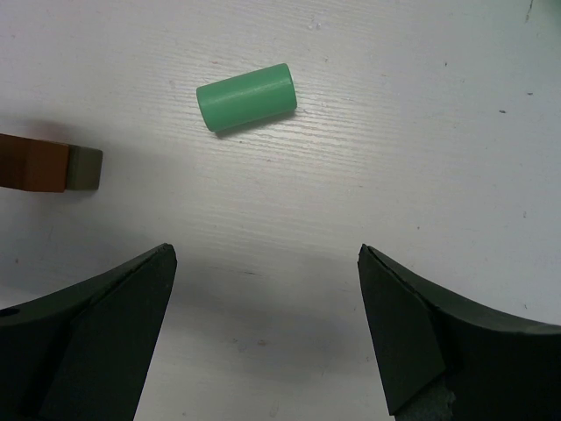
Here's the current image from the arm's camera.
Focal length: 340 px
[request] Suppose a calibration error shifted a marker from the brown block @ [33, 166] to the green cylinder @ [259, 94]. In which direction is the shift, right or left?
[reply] right
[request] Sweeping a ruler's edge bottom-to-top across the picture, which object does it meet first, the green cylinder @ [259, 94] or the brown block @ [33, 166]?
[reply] the brown block
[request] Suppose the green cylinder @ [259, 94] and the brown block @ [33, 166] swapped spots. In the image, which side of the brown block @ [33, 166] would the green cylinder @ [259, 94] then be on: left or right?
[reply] left
